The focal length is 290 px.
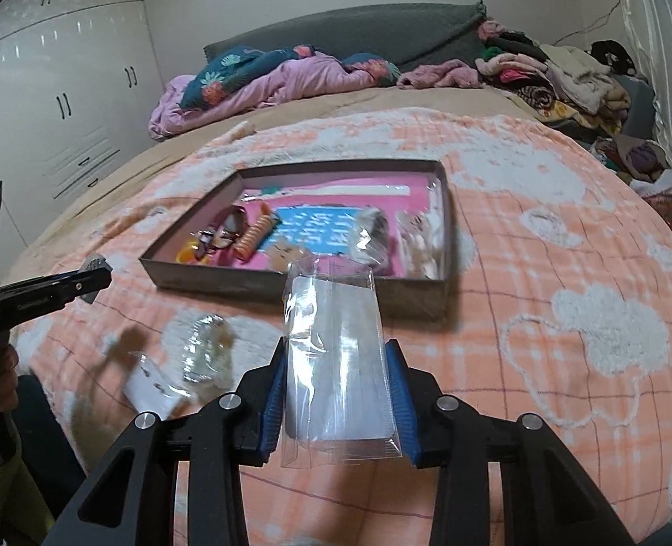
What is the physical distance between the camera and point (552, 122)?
104.9 centimetres

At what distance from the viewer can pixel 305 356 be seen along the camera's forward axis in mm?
105

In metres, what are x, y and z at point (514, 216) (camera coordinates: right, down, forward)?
(0.199, -0.063, 0.276)

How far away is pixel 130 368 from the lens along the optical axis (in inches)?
8.36

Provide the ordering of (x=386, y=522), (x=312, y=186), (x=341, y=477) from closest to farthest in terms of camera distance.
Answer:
1. (x=386, y=522)
2. (x=341, y=477)
3. (x=312, y=186)

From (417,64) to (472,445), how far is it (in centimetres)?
212.1

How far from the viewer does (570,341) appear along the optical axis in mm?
159

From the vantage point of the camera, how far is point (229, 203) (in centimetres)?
40.9

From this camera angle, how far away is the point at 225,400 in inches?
2.95

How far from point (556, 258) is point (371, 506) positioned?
25.8 cm

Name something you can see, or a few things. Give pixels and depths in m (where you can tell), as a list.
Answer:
- crumpled clear packet [206, 348]
- orange coil [254, 236]: 0.299 m
- white card [149, 386]: 0.187 m

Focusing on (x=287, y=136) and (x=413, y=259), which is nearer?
(x=413, y=259)

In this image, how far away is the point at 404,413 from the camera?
0.08m

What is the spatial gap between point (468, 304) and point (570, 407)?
0.368 ft

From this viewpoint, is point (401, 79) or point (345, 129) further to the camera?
point (401, 79)

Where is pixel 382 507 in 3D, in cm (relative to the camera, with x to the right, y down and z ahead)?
(2.5, 12.6, 11.8)

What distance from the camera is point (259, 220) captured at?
1.032 feet

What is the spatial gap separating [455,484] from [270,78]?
169.7 centimetres
